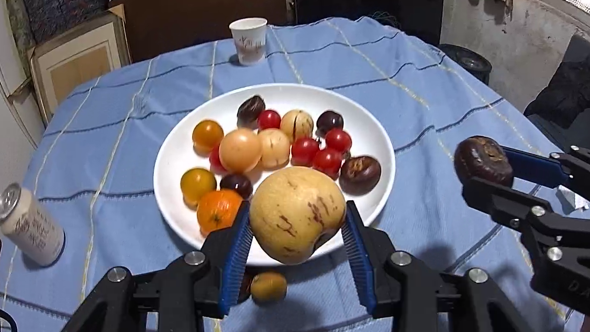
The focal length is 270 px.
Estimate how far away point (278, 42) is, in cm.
58.5
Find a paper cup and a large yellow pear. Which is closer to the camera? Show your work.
Paper cup: pixel (249, 40), depth: about 46.7 cm
Large yellow pear: pixel (296, 213), depth: about 9.3 cm
Depths: 9.3 < 46.7
Closer: large yellow pear
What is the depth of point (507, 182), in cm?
11.3
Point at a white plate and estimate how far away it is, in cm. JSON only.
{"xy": [171, 169], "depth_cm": 26.9}
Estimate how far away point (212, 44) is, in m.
0.60
